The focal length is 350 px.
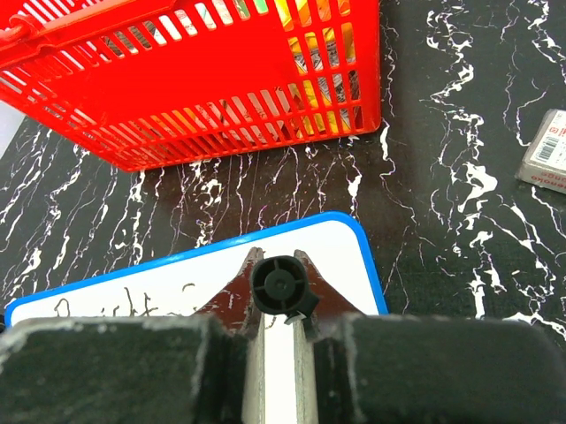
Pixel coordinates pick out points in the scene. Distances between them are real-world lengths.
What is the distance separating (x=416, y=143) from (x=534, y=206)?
0.429 ft

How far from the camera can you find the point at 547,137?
0.308 meters

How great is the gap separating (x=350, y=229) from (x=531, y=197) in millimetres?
218

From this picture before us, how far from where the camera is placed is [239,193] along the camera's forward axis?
0.439 meters

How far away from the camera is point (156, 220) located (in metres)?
0.467

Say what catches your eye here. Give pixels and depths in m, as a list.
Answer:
- small grey box (550, 150): 0.302 m
- whiteboard (340, 256): 0.212 m

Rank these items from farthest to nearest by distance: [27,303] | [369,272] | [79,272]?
[79,272], [27,303], [369,272]

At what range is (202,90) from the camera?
1.145 feet

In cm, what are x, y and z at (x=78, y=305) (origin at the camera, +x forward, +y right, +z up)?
(26.5, -16.1, -6.9)

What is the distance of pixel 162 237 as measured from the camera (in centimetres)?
44.9

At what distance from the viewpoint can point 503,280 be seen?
294 millimetres

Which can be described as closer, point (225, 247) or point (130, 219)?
point (225, 247)

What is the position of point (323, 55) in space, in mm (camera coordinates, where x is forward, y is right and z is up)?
(299, 32, 140)

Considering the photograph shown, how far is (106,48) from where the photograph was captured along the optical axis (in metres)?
0.303

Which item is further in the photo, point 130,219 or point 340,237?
point 130,219

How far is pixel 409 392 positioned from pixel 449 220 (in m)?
0.337

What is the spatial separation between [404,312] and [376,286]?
0.392ft

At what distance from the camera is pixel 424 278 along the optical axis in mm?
316
